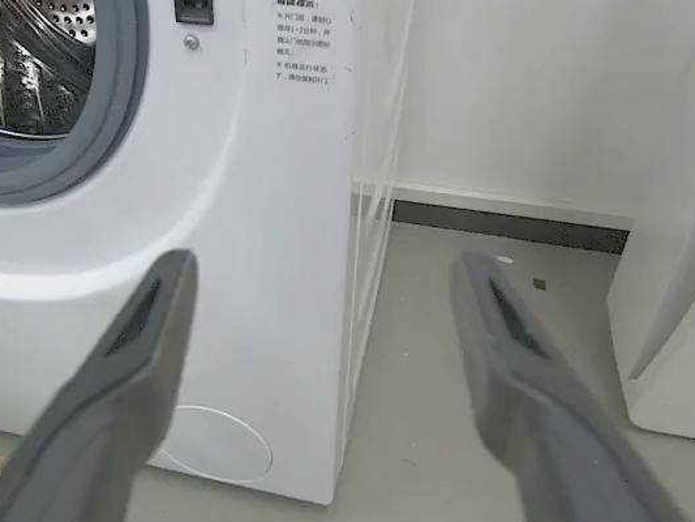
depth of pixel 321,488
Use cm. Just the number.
60.4

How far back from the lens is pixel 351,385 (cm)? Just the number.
63.1

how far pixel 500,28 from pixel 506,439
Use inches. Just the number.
32.1

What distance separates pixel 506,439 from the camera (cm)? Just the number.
8.9

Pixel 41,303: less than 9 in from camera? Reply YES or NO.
NO

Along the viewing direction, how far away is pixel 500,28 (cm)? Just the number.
81.8

